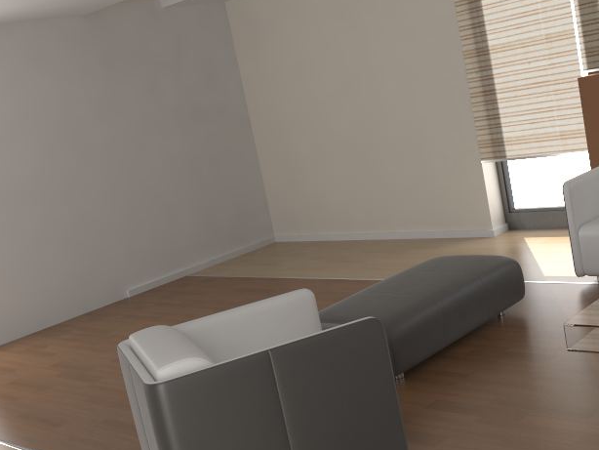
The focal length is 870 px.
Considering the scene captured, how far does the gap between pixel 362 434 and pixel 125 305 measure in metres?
4.66

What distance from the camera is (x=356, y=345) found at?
10.6ft

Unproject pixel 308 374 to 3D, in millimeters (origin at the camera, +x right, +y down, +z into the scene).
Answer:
(34, 547, 3160)

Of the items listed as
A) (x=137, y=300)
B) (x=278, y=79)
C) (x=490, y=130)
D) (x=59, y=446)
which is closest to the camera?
(x=59, y=446)

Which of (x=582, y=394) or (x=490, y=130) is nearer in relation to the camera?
(x=582, y=394)

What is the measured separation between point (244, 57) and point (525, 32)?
320 centimetres

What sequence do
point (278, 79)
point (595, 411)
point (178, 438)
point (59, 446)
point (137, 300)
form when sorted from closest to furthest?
point (178, 438)
point (595, 411)
point (59, 446)
point (137, 300)
point (278, 79)

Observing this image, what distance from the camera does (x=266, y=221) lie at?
9.10m

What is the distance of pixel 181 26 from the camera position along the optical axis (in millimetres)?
8400

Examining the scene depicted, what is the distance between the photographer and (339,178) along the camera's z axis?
27.3ft

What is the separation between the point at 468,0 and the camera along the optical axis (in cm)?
683

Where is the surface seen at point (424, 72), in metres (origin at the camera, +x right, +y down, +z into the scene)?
(1.06, -1.29, 7.31)

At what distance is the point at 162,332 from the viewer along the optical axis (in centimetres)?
348

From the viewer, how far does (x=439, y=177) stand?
748cm

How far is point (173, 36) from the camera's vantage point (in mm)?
8325

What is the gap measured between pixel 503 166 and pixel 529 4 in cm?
140

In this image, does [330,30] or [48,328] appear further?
[330,30]

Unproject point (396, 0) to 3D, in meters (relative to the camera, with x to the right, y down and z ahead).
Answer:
(0.82, -1.90, 7.33)

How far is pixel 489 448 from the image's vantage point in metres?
3.44

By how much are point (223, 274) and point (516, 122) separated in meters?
2.97

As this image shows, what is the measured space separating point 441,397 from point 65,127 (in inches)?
184

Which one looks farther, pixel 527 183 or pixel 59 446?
pixel 527 183

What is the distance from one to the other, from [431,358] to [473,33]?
10.7 feet
